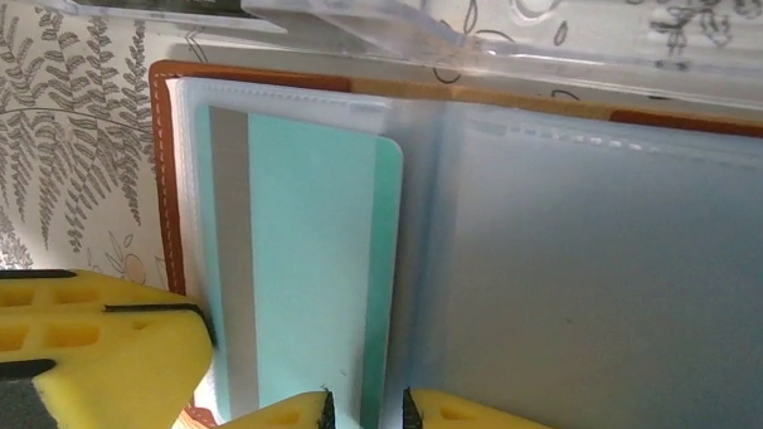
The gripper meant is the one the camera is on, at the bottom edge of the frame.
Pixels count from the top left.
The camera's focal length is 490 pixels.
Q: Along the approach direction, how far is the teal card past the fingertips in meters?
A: 0.018 metres.
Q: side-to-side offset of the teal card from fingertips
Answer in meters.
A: 0.013 metres left.
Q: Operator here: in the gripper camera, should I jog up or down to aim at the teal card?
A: Up.
